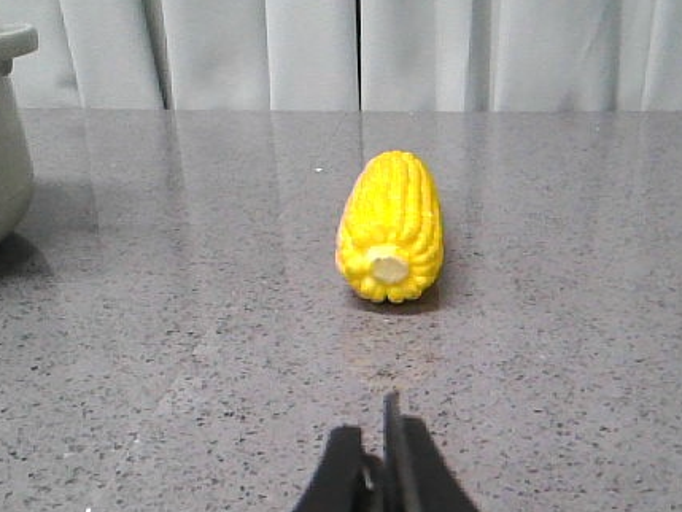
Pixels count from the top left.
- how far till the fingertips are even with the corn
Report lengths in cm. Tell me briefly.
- Around 24.4 cm forward.
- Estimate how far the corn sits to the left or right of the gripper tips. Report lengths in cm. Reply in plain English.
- 0.7 cm to the right to line up with the corn.
